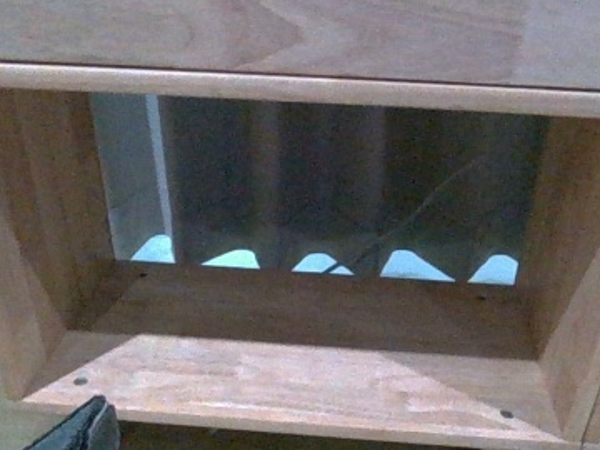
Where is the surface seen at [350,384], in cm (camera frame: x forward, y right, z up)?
(71.9, 5.6, -17.5)

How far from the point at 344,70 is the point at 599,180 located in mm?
275

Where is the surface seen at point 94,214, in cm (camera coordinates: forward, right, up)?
(82.7, -25.1, 1.2)

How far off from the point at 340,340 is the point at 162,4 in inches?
18.02

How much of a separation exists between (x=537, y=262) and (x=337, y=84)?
16.72 inches

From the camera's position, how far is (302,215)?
91.7cm

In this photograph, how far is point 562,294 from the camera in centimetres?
66.7

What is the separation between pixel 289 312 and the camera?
2.725ft

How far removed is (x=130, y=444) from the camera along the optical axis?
79.1 cm

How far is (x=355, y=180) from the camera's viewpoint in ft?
2.89

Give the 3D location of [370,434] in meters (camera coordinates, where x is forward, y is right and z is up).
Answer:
(0.666, 0.073, -0.215)

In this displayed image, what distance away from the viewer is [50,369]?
73.4cm

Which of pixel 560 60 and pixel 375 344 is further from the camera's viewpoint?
pixel 375 344

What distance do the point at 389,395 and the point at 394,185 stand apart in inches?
11.61

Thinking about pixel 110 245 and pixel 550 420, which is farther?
pixel 110 245

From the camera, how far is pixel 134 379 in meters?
0.72

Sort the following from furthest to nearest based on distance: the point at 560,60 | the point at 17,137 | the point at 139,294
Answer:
the point at 139,294 > the point at 17,137 > the point at 560,60

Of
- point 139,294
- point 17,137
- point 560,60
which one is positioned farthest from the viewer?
point 139,294

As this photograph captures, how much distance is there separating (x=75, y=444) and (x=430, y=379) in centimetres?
67.6

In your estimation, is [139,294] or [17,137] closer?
[17,137]

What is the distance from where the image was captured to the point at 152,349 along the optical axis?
76.7cm

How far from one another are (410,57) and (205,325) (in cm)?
47.1

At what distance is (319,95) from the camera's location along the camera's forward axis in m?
0.46
